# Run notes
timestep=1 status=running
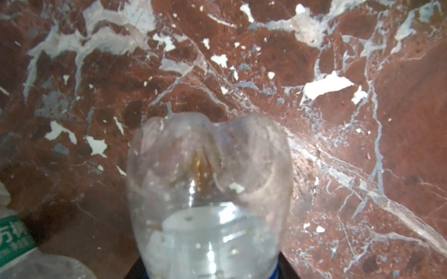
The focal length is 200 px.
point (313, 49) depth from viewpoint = 4 inches
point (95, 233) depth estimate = 4 inches
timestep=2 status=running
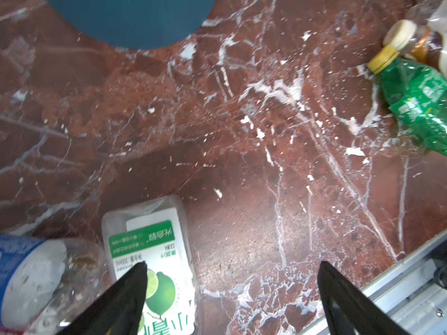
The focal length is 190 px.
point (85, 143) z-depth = 8 inches
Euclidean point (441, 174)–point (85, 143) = 18 inches
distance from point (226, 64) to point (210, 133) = 3 inches
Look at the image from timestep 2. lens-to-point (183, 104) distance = 8 inches
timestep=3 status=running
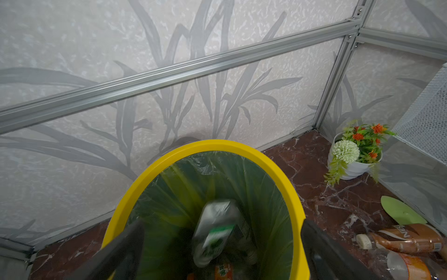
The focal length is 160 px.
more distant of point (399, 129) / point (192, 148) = point (399, 129)
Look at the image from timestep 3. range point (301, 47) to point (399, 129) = 13 inches
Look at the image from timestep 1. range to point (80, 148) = 4 inches
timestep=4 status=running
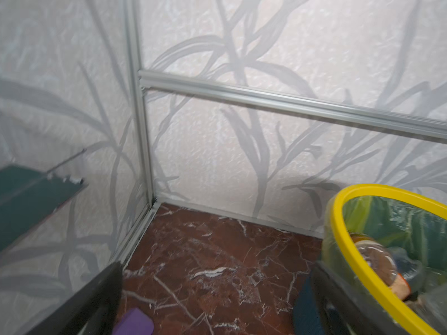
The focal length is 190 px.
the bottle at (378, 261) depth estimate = 10 inches
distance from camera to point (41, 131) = 11 inches
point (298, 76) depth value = 17 inches
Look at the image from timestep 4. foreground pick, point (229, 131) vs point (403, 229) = point (403, 229)
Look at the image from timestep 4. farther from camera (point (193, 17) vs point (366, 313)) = point (193, 17)
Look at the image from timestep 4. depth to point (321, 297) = 3 inches
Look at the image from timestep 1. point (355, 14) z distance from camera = 5 inches
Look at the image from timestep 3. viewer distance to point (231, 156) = 12 inches
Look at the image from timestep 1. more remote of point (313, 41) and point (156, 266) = point (313, 41)
